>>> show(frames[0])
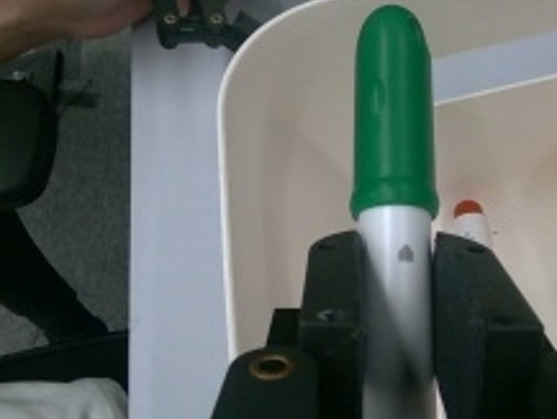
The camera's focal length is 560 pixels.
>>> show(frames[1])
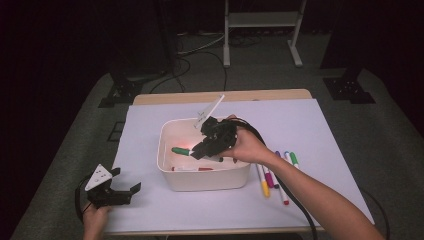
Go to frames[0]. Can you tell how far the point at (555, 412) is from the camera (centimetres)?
5.9cm
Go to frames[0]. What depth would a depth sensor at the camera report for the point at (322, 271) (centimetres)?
9.0cm
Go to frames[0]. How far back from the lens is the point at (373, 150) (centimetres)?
11.3cm
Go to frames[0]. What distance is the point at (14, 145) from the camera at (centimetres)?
34.1cm
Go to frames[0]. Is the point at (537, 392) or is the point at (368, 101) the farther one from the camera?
the point at (368, 101)
